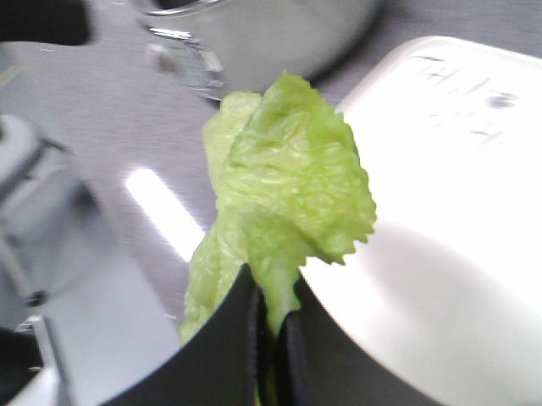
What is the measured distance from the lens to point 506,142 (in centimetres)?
32.0

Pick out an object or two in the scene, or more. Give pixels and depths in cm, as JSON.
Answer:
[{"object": "leaf", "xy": [284, 194], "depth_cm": 12.4}]

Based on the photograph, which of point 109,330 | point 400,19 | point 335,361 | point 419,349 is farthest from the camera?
point 109,330

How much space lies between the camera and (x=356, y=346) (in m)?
0.08

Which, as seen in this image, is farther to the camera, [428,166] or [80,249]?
[80,249]

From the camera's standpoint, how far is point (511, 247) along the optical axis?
0.28 m

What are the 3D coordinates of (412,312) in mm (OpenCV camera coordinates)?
(93, 82, 281)

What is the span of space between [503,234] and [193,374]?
0.28m

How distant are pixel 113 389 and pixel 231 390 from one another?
4.613ft

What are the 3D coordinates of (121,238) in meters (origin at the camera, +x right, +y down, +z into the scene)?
(-0.156, 0.051, 0.440)

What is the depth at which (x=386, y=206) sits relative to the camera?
13.08 inches

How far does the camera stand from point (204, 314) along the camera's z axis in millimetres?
139

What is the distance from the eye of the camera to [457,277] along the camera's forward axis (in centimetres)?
28.2

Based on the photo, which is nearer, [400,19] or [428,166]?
[428,166]

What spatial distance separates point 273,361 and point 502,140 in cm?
29.6

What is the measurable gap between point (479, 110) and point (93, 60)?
0.62 meters

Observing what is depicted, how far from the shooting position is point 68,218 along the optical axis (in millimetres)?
1718

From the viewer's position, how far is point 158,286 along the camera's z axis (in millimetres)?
388
